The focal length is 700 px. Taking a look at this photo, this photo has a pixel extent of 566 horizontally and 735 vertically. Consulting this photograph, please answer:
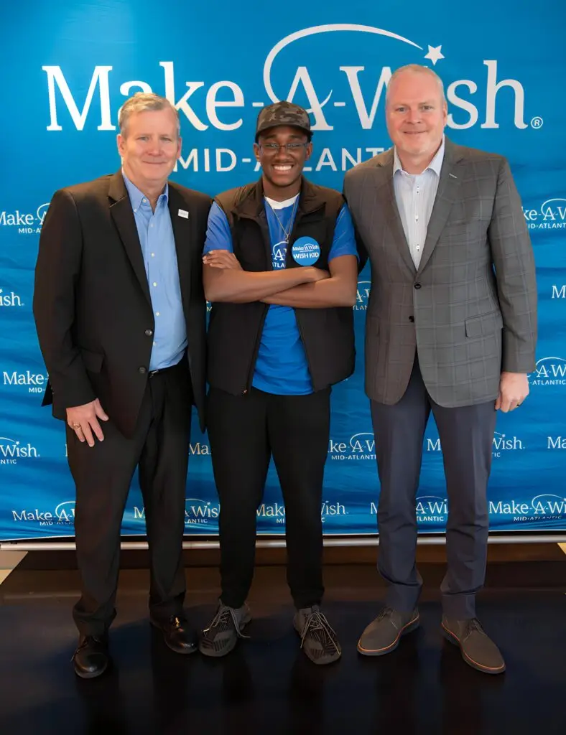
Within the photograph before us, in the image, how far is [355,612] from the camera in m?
2.80

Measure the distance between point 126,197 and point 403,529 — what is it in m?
1.48

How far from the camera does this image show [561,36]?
114 inches

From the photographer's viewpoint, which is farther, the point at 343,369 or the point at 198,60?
the point at 198,60

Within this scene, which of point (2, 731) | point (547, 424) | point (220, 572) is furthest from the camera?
point (547, 424)

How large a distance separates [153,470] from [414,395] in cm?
95

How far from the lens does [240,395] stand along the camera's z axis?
7.72ft

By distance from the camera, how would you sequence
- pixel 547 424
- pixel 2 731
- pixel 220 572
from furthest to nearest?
1. pixel 547 424
2. pixel 220 572
3. pixel 2 731

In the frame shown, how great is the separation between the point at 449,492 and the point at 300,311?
0.85 metres

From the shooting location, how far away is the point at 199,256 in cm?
239

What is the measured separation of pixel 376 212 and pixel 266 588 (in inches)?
65.5

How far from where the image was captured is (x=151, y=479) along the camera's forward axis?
98.0 inches

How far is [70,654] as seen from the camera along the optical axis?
100 inches

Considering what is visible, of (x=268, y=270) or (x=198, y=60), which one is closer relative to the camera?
(x=268, y=270)

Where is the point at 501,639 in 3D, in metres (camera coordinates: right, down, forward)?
(0.81, 1.00, 2.59)

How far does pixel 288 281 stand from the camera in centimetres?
222

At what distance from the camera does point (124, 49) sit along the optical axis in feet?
9.48

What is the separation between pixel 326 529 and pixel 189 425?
114 cm

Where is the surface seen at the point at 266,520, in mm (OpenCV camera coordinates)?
(-80, 721, 3322)

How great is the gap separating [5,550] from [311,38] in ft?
8.77

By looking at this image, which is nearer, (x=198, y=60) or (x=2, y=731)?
(x=2, y=731)

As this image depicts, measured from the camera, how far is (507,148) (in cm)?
296

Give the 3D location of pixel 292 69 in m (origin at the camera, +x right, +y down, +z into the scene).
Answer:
(0.04, -1.24, 2.91)
